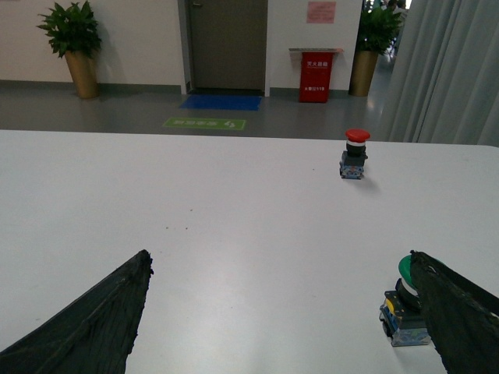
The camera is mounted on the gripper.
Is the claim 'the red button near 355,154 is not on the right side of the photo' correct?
No
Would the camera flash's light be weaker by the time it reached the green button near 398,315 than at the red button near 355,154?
No
